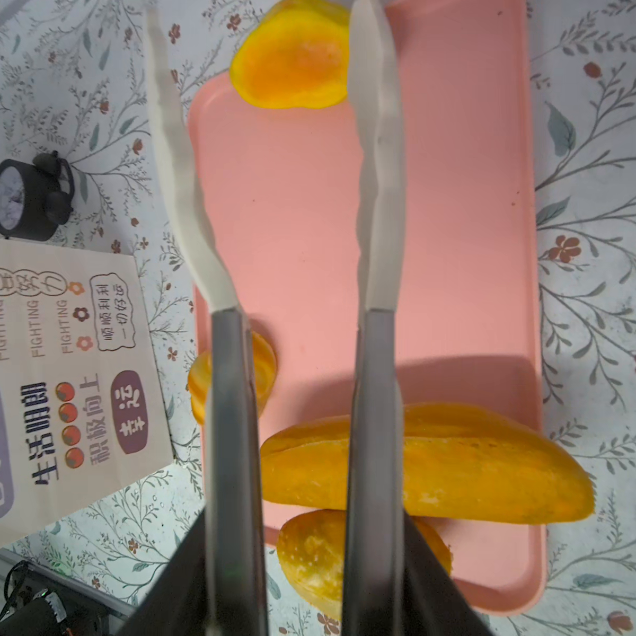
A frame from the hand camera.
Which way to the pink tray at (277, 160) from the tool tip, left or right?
Left.
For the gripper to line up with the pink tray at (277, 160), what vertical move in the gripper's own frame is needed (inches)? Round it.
Up by 2 in.
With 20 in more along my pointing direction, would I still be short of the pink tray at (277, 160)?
No.
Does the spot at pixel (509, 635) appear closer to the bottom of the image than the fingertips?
Yes.
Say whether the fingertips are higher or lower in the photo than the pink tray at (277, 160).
Lower.
